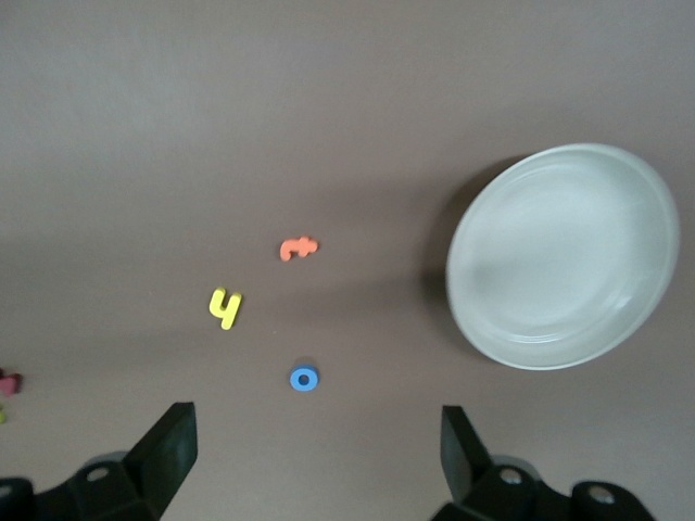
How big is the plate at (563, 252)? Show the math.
Actual span ~ 20.2 cm
Opposite edges: (474, 344), (650, 168)
Span in pixels = sqrt((650 - 474)**2 + (344 - 168)**2) = 249 px
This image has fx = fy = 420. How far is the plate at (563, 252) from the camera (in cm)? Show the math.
Distance from the camera = focal length * actual span / span in pixels = 420 * 20.2 / 249 = 34.1 cm
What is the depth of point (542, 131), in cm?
34.2
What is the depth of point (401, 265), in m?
0.368
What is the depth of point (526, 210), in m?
0.354
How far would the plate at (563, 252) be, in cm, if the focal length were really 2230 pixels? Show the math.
Distance from the camera = focal length * actual span / span in pixels = 2230 * 20.2 / 249 = 180.9 cm
